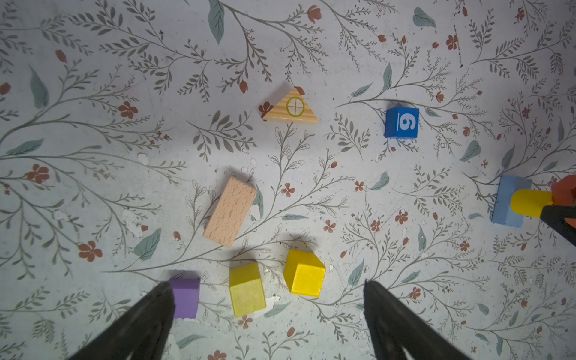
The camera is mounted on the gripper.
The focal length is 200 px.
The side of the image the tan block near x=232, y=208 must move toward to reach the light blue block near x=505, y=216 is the right.
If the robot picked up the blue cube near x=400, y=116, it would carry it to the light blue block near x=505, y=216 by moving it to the right in the frame.
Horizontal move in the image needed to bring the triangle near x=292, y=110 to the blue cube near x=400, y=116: right.
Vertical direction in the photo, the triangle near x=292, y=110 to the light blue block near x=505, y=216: down.
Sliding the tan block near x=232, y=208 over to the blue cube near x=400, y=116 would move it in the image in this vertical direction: up.
